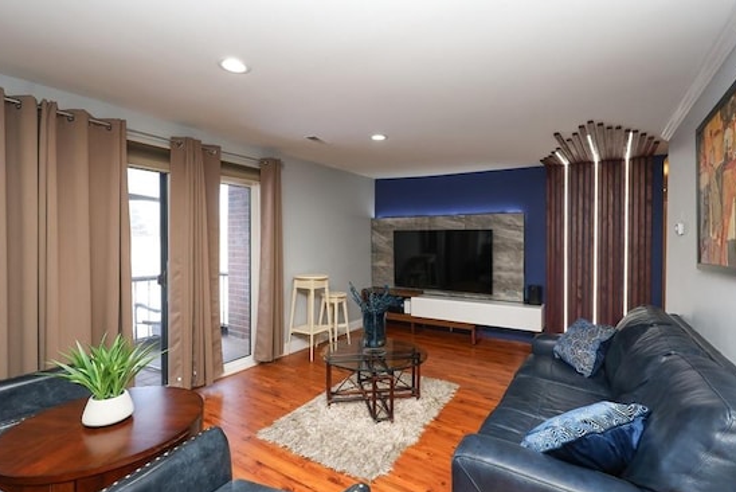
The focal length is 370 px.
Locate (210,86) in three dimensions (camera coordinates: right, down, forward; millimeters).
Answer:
(-1002, -1009, 2406)

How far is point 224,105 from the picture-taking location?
2740 mm

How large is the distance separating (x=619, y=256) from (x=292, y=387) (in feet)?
12.8

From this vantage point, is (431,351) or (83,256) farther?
(431,351)

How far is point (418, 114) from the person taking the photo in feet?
9.47

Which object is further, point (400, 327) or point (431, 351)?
point (400, 327)

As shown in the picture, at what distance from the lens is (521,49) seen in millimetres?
1896

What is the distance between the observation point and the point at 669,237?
122 inches

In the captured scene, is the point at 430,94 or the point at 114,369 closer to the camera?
the point at 114,369

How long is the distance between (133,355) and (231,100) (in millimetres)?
1793

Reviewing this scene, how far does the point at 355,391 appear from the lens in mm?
3120

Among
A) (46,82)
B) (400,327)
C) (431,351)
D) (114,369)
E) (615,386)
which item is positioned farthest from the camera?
(400,327)

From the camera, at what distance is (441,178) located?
548 cm

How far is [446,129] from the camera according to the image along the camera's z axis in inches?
129

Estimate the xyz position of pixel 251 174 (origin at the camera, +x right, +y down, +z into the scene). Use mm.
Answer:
(-1200, -740, 3892)

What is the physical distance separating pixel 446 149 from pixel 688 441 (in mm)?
3323

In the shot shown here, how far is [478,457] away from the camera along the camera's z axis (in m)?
1.27

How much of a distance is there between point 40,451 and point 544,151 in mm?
4408

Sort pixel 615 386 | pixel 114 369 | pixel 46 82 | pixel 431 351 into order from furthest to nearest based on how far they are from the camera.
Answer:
pixel 431 351
pixel 46 82
pixel 615 386
pixel 114 369

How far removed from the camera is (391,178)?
5.88m

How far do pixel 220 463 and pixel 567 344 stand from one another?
2.35 m

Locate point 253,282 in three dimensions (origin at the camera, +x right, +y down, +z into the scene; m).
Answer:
(-1.27, 0.41, 4.14)

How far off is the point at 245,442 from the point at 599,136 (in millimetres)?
3815
